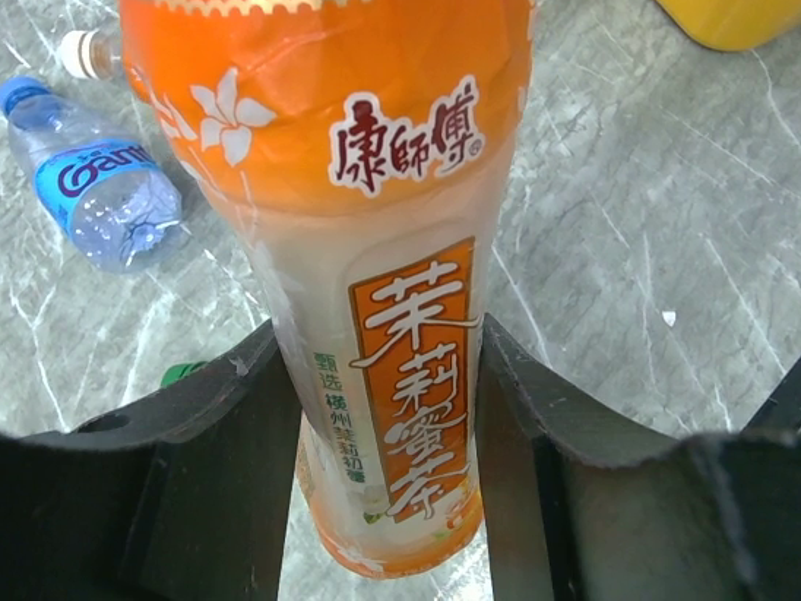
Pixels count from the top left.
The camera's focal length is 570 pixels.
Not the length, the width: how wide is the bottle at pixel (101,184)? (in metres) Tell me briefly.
The width of the bottle at pixel (101,184) is 0.063 m.
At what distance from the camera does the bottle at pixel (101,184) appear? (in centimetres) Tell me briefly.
The bottle at pixel (101,184) lies at roughly 30.7 cm from the camera.
